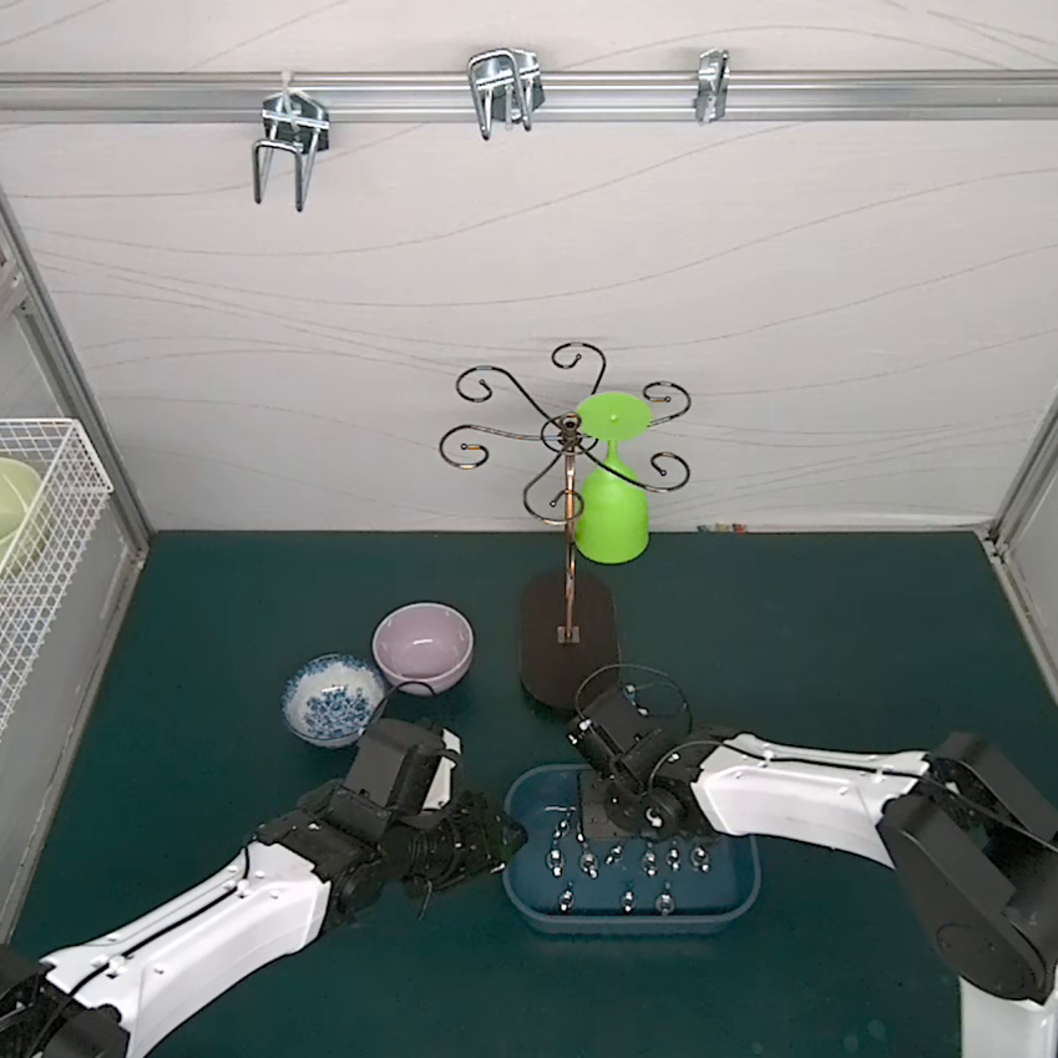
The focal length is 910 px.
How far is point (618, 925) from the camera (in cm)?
87.3
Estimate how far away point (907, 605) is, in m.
1.16
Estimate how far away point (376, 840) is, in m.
0.68
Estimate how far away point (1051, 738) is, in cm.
105.2
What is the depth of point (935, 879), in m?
0.50
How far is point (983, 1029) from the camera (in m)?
0.59
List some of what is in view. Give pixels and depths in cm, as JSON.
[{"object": "blue floral ceramic bowl", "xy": [335, 699], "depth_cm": 105.3}, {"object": "green plastic goblet", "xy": [612, 506], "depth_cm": 94.7}, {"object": "blue plastic storage box", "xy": [565, 875], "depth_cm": 91.2}, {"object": "pink ceramic bowl", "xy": [420, 647], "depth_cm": 107.0}, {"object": "copper cup tree stand", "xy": [572, 616], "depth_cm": 107.8}]
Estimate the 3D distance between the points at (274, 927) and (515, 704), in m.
0.56
